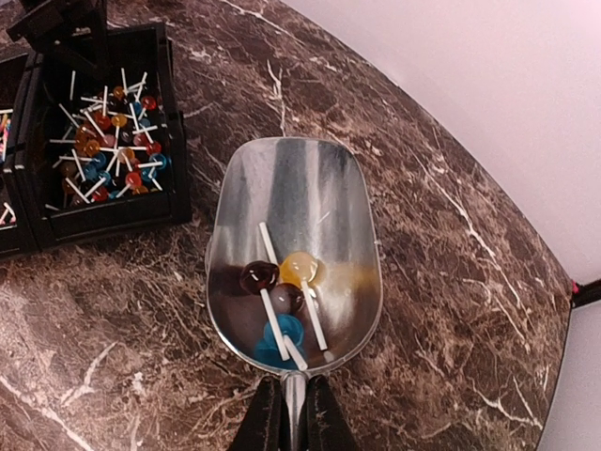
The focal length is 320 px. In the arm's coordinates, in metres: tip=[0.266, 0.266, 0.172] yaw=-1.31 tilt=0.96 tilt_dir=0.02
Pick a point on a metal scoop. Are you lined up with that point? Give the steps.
Metal scoop: at (299, 185)
Going straight down, the gripper lands at: (226, 381)
Gap right in the image ≈ 0.005 m
Gap up in the image ≈ 0.080 m
Image right, in the arm's axes = (cos(yaw), sin(yaw)) = (cos(-1.31), sin(-1.31)) = (0.258, -0.966)
Image up, in the arm's axes = (-sin(yaw), cos(yaw)) = (0.966, 0.258)
Move = gap right × image right + gap up × image up = 0.005 × (0.258, -0.966) + 0.080 × (0.966, 0.258) = (0.079, 0.016) m
New position = tip + move = (0.266, 0.266) + (0.079, 0.016) = (0.345, 0.282) m
Length of the move = √(0.079² + 0.016²) = 0.081 m
Lined up (within 0.02 m)? 0.081 ≥ 0.02, so no
